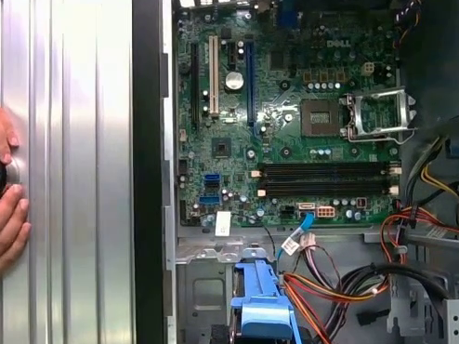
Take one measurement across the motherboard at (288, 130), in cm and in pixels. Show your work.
Actual size ≈ 22.7 cm
Edge pixels: (288, 17), (288, 224)
Apparent size = 224 - 17 = 207 px
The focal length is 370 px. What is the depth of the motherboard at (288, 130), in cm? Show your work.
Depth = focal length * actual size / apparent size = 370 * 22.7 / 207 = 40.6 cm
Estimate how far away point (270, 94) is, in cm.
40.8
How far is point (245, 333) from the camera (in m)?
0.127
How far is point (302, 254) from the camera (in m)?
0.403
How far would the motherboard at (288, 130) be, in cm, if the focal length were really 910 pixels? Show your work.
Depth = focal length * actual size / apparent size = 910 * 22.7 / 207 = 99.8 cm
